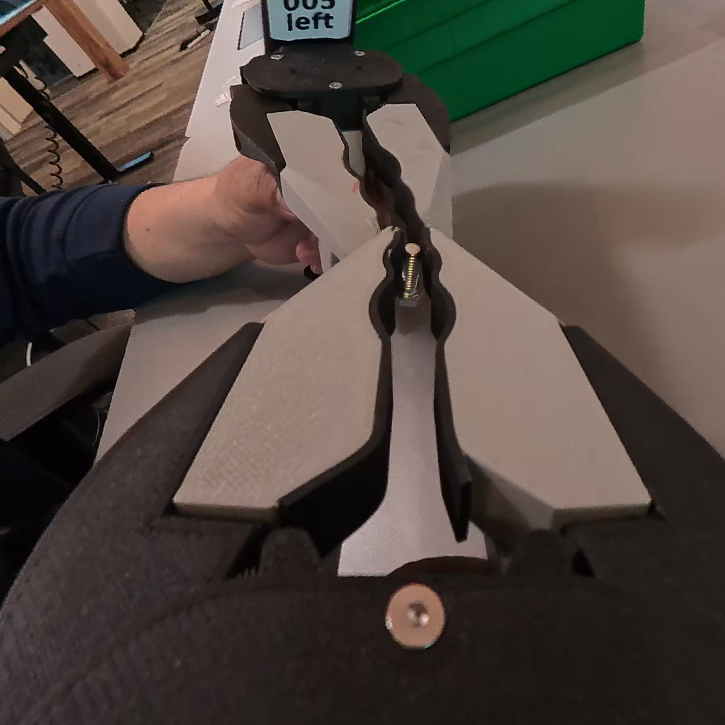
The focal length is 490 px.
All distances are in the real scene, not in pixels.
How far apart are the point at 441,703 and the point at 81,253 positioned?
1.269 feet

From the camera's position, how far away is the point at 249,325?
9.8 cm

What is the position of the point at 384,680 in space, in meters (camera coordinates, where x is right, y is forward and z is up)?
(0.003, 0.051, -0.028)

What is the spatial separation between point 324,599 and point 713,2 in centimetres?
46.2

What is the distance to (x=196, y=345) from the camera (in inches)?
13.76

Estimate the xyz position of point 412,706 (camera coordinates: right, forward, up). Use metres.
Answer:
(0.005, 0.050, -0.029)

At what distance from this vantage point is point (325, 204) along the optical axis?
0.162 m

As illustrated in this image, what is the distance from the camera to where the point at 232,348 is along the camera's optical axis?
0.305 ft

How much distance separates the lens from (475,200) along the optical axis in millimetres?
301

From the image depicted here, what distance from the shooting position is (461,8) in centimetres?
28.2

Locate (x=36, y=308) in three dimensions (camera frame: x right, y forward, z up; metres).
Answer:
(-0.245, 0.402, 0.049)

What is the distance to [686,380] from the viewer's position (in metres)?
0.189

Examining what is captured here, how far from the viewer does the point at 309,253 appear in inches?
9.91

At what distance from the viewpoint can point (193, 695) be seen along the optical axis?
2.06 inches
